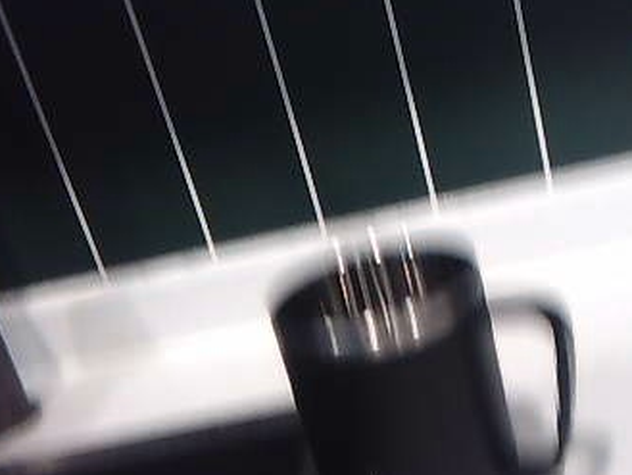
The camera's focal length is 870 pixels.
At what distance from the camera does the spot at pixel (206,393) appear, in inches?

Around 21.3 inches.

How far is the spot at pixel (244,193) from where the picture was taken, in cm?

Around 59.1 centimeters.

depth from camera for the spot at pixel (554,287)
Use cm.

Around 53.8 centimeters.

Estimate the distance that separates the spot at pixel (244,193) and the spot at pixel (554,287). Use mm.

Around 213 millimeters.

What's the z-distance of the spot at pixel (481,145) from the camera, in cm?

Around 55.9 centimeters.

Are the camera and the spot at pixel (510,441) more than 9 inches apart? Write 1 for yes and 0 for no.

1

